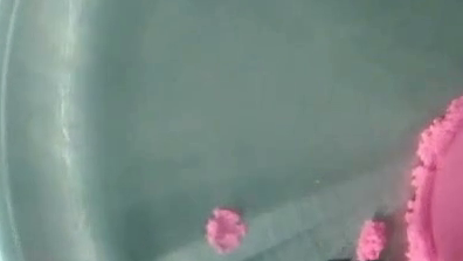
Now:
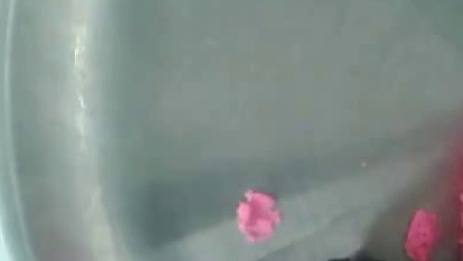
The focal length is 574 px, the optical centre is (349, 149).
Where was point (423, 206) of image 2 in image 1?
[375, 224]
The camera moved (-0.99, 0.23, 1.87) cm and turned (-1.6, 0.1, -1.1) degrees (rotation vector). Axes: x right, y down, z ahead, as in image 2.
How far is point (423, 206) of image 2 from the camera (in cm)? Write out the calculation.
Match in image 1: (375, 224)
Lens distortion: small
With the camera's turn undone = (375, 224) rotated by (1.6, -0.1, 1.1) degrees = (373, 208)
Disparity in x = 373 - 423 = -50 px
Pixels from centre = 373 - 349 = 24 px
Depth = (focal length * move right - pixels from centre * move ahead) / disparity = (574 * (-0.99) - 24 * 1.87) / (-50) = (-568.26 - 44.88) / (-50) = -613.14 / (-50) = 12.3 cm
